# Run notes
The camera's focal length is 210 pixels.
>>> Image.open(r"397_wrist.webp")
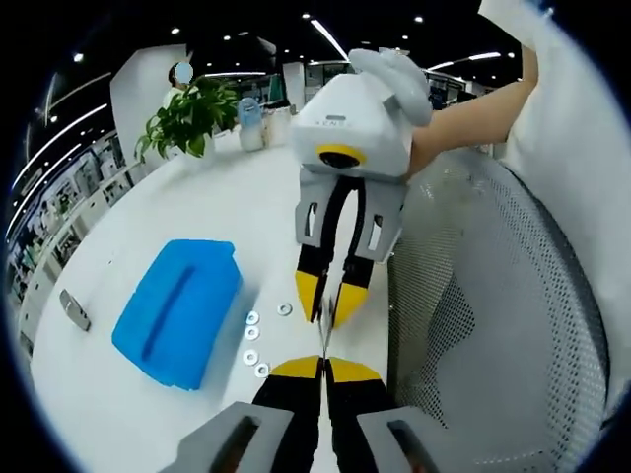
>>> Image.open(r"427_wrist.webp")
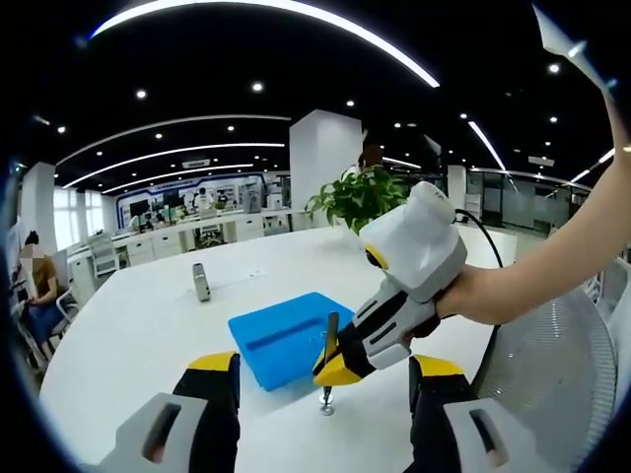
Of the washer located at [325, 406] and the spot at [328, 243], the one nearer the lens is the washer located at [325, 406].
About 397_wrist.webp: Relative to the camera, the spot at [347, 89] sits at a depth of 78 millimeters.
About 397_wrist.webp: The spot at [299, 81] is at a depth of 3934 millimeters.
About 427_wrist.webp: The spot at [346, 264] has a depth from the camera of 670 millimeters.
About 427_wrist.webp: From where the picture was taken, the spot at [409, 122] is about 3175 millimeters away.
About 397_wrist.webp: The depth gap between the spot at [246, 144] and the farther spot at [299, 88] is 3464 millimeters.
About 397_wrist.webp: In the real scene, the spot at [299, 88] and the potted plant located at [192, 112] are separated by 5404 millimeters, point to point.
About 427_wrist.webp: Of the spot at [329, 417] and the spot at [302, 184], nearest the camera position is the spot at [329, 417].
